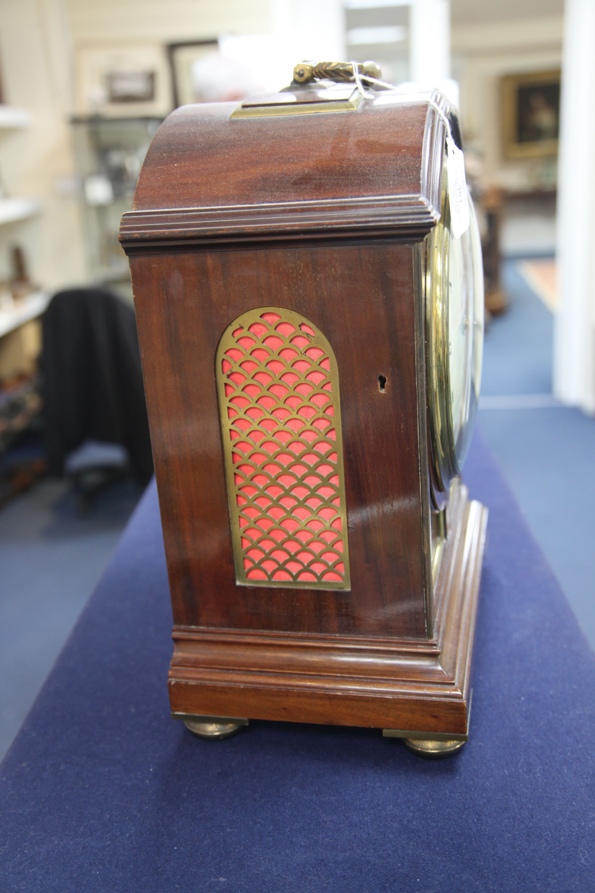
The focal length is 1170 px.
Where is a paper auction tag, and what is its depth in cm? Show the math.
Location: (457, 190)
Endpoints: (449, 137), (460, 235)
Apparent span = sqrt((460 - 449)**2 + (235 - 137)**2) = 99 px
Actual span ~ 6.5 cm
Depth = focal length * actual span / apparent span = 1170 * 6.5 / 99 = 76.8 cm
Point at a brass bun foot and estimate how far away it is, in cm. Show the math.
Location: (214, 727)
Endpoints: (184, 724), (247, 724)
Apparent span = 247 - 184 = 63 px
Actual span ~ 4.2 cm
Depth = focal length * actual span / apparent span = 1170 * 4.2 / 63 = 78.0 cm
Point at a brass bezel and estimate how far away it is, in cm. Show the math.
Location: (440, 346)
Endpoints: (440, 506), (445, 163)
Apparent span = sqrt((445 - 440)**2 + (506 - 163)**2) = 343 px
Actual span ~ 21.2 cm
Depth = focal length * actual span / apparent span = 1170 * 21.2 / 343 = 72.3 cm
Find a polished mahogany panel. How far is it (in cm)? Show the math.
Location: (369, 428)
Endpoints: (257, 251), (324, 631)
Apparent span = sqrt((324 - 257)**2 + (631 - 251)**2) = 386 px
Actual span ~ 24.1 cm
Depth = focal length * actual span / apparent span = 1170 * 24.1 / 386 = 73.0 cm
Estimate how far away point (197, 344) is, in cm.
73.1
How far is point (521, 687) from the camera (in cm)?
81.2
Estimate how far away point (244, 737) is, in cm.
78.6
